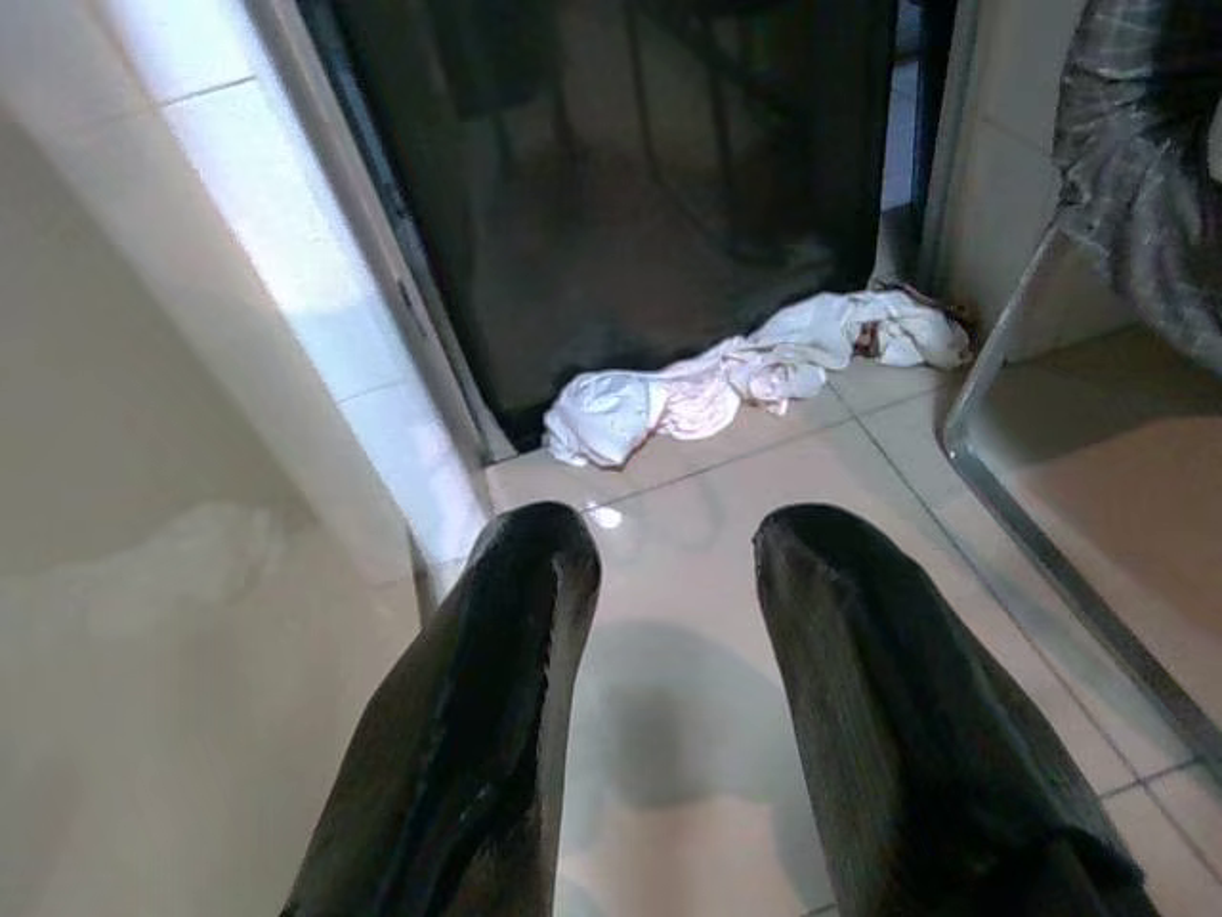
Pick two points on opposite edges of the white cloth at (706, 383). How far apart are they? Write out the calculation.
Real span ≈ 53.8 cm
Endpoints: (547, 431), (942, 314)
Span in the image = sqrt((942 - 547)^2 + (431 - 314)^2) = 412 px
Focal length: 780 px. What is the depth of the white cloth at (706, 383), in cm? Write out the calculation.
Distance = focal length * real span / span in the image = 780 * 53.8 / 412 = 101.9 cm
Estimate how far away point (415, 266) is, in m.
0.835
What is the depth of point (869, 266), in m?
1.107
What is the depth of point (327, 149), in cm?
63.1
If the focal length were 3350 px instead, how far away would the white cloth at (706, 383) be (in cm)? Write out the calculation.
Distance = focal length * real span / span in the image = 3350 * 53.8 / 412 = 437.5 cm
